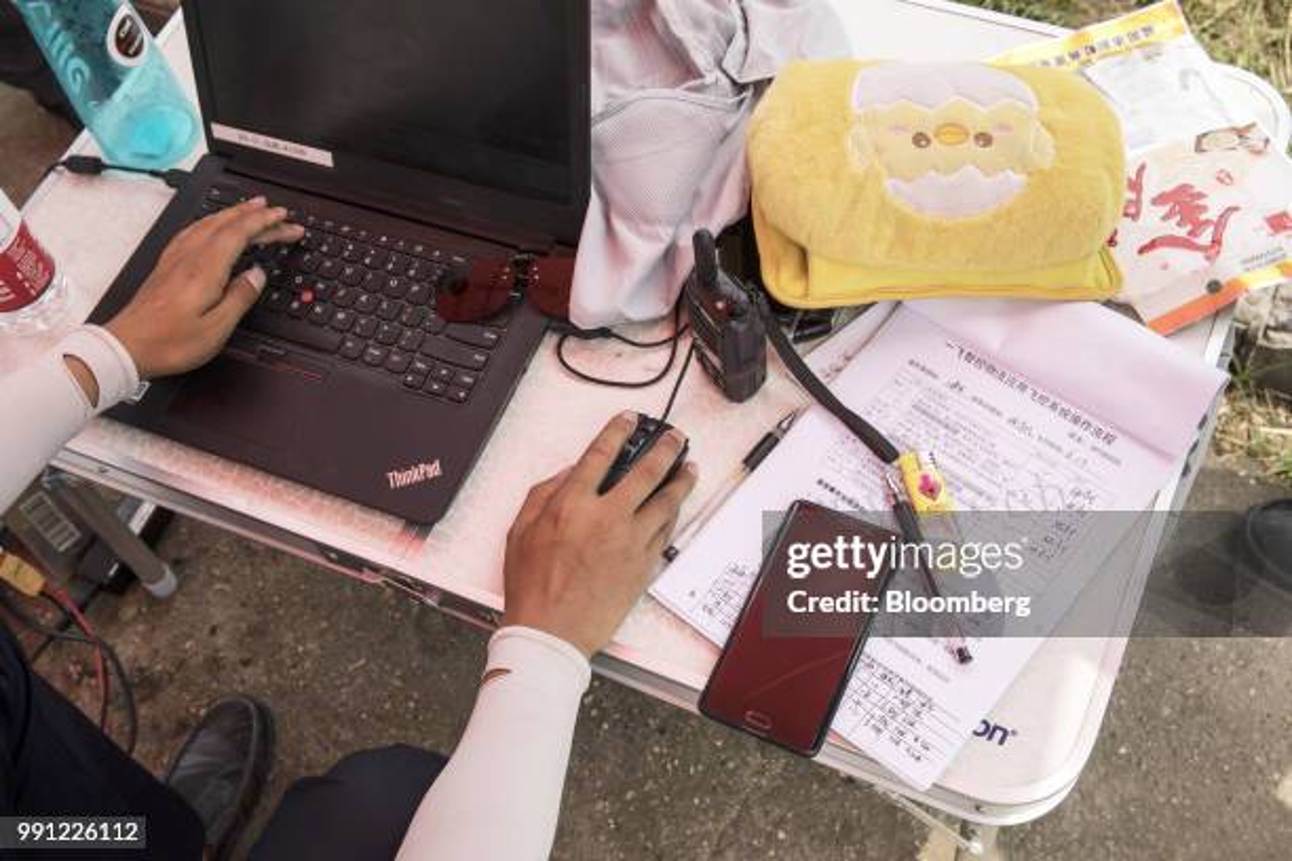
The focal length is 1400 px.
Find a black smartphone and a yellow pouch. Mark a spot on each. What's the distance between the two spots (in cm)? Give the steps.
Black smartphone: at (801, 627), depth ≈ 80.7 cm
Yellow pouch: at (934, 184), depth ≈ 83.4 cm
Difference in the image plane ≈ 27.2 cm
Depth difference = 83.4 - 80.7 = 2.7 cm
Straight-line distance = √(difference in the image plane² + depth difference²) = √(27.2² + 2.7²) = 27.3 cm
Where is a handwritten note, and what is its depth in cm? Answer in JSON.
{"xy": [984, 473], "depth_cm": 85.0}
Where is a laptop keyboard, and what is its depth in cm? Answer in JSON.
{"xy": [366, 302], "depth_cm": 90.3}
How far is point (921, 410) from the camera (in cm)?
87.0
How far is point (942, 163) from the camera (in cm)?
83.8
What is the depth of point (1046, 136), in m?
0.844
